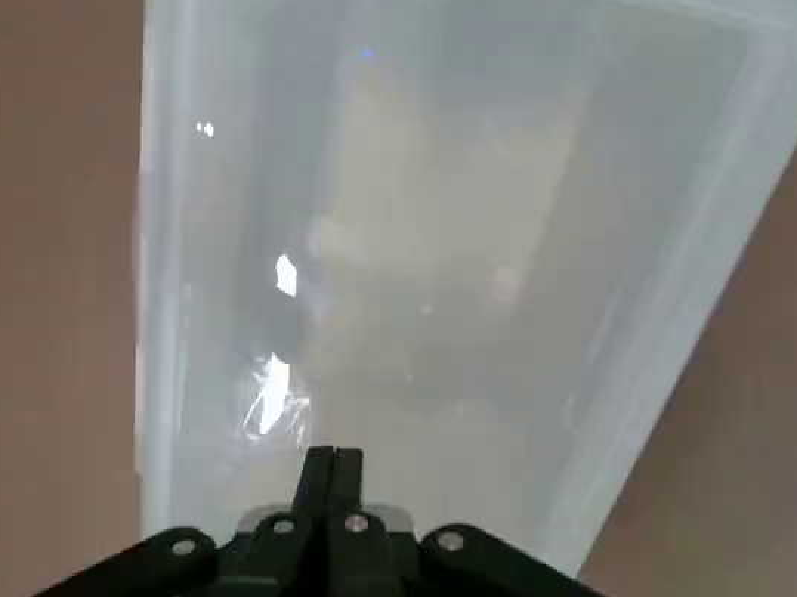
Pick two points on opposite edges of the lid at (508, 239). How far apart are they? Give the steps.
True size ≈ 29.1 cm
Edges: (141, 227), (743, 247)
Apparent size = √((743 - 141)² + (247 - 227)²) = 602 px
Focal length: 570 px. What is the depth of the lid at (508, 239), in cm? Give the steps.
Distance from the camera = focal length · true size / apparent size = 570 · 29.1 / 602 = 27.6 cm
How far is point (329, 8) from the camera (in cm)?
22.8
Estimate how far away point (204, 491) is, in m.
0.317
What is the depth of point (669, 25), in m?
0.228
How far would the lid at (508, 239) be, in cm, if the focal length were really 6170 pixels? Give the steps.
Distance from the camera = focal length · true size / apparent size = 6170 · 29.1 / 602 = 298.3 cm
